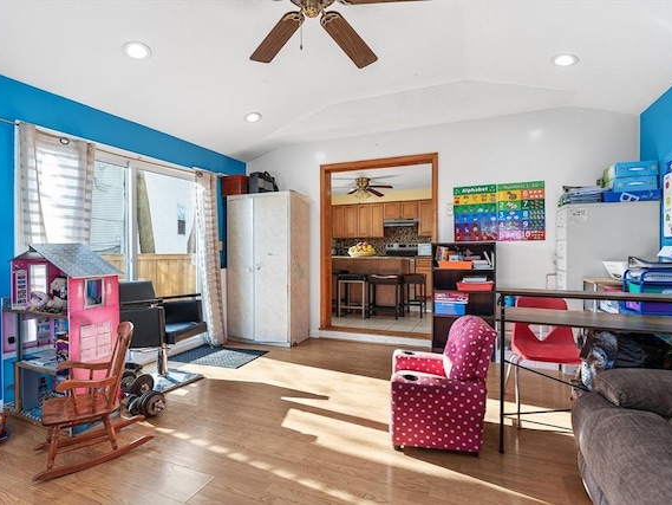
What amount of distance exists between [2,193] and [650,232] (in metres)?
5.00

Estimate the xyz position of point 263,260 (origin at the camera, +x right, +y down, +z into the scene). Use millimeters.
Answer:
(-892, 103, 4368)

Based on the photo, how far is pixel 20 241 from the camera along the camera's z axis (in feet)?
8.73

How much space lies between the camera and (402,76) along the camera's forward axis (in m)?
3.36

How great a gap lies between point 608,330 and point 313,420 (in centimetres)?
184

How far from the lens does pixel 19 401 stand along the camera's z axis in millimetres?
2555

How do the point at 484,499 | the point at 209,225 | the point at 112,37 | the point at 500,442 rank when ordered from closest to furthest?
the point at 484,499 → the point at 500,442 → the point at 112,37 → the point at 209,225

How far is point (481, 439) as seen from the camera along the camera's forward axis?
1931 millimetres

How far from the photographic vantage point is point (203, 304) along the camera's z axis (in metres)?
4.26

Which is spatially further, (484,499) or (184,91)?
(184,91)

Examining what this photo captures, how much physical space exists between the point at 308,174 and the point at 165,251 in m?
1.99

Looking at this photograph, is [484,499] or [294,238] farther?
[294,238]

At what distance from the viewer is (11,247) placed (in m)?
2.62

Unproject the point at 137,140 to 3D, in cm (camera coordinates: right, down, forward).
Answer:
(-198, -112, 355)

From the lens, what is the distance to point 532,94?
3.31 m

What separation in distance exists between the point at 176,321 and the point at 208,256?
1050 mm

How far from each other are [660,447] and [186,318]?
336cm

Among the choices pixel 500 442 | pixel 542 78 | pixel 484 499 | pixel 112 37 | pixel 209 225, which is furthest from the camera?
pixel 209 225

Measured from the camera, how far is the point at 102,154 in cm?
328

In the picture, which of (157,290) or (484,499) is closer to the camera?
(484,499)

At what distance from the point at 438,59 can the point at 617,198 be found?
1944 millimetres

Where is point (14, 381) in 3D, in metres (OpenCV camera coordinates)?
(-2.31, 0.93, 2.58)

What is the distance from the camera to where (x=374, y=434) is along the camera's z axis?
87.1 inches
